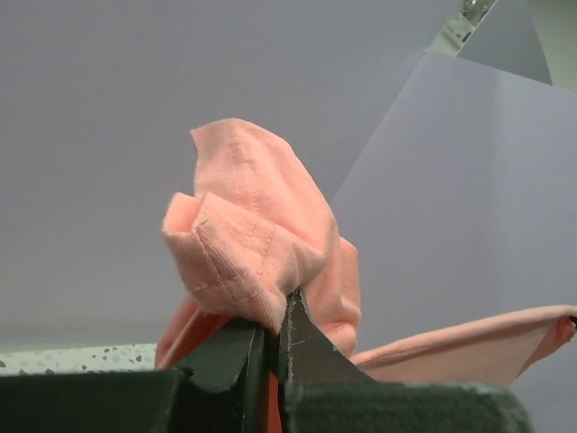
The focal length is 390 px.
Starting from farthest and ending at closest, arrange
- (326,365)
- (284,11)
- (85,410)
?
1. (284,11)
2. (326,365)
3. (85,410)

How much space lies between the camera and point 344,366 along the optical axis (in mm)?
76

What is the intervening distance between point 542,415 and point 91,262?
0.83m

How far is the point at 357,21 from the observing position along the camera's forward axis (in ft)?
2.58

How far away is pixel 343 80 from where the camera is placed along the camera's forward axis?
2.798 ft

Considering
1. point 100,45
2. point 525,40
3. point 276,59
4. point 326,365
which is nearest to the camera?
point 326,365

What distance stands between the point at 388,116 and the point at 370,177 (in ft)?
0.52

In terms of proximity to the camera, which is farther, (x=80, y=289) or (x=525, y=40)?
(x=525, y=40)

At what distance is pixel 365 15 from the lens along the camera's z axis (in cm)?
78.9

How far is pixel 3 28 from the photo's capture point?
1.572ft

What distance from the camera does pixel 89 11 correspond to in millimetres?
518

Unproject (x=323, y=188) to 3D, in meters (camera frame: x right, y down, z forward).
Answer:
(0.092, -0.071, 1.020)

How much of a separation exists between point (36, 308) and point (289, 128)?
1.935 feet

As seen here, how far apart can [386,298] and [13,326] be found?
75.4cm

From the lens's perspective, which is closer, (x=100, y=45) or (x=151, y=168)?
(x=100, y=45)

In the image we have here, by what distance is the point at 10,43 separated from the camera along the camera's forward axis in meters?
0.49

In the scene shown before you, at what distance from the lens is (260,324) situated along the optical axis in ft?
0.33

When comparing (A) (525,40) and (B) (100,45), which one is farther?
(A) (525,40)

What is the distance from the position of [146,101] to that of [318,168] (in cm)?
45.7

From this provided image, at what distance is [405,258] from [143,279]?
581 mm

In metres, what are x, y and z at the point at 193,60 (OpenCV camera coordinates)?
(-0.151, -0.248, 0.632)

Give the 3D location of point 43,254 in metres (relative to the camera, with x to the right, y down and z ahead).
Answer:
(-0.409, 0.063, 0.658)

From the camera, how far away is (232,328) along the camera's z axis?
99mm
